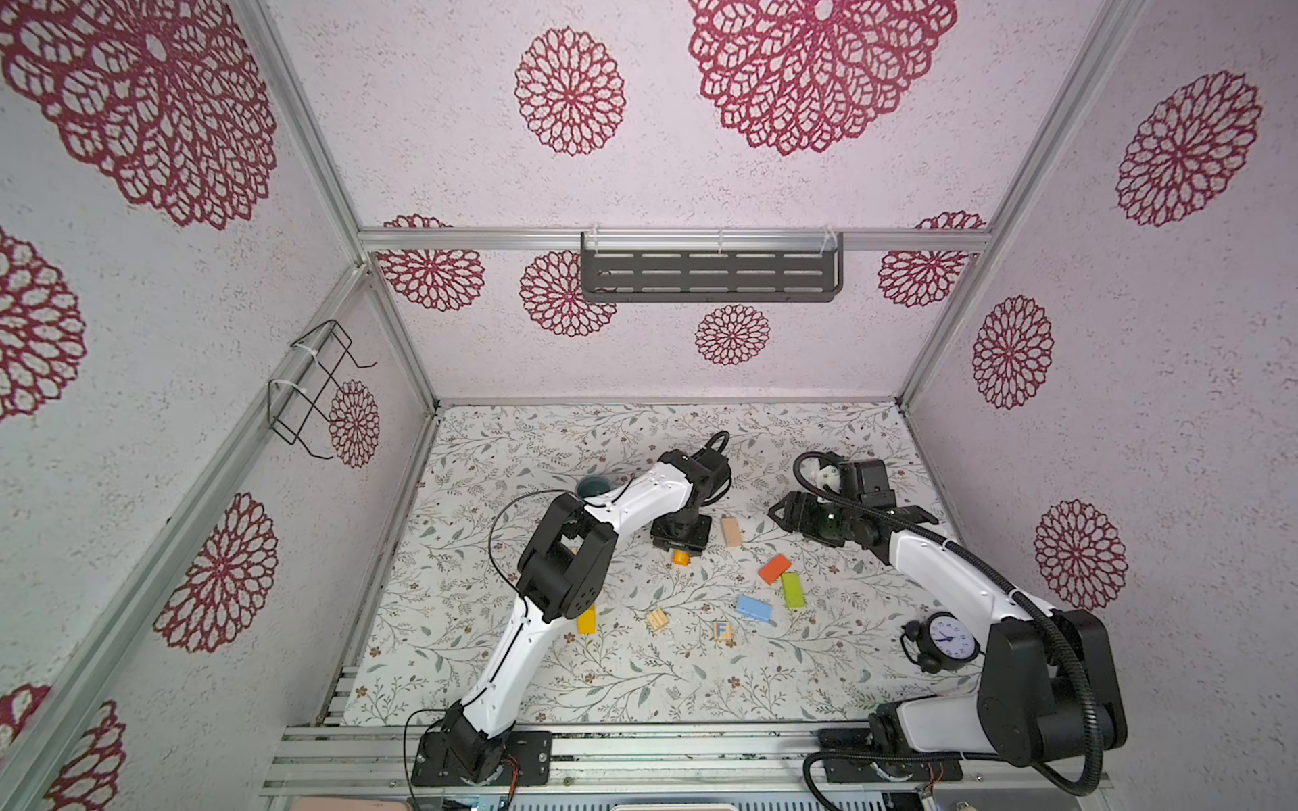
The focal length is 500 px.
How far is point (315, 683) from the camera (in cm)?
86.2
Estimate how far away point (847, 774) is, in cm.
74.1
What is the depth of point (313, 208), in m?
0.862
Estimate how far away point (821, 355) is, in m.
1.184
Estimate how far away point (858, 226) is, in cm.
95.0
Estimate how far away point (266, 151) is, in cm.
74.1
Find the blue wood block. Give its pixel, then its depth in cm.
(747, 606), 90.4 cm
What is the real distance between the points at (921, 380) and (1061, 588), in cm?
54.7
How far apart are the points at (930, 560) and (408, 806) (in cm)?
76.5
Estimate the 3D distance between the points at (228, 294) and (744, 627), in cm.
92.6
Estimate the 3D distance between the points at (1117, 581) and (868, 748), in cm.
43.5
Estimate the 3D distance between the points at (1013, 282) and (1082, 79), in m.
0.306
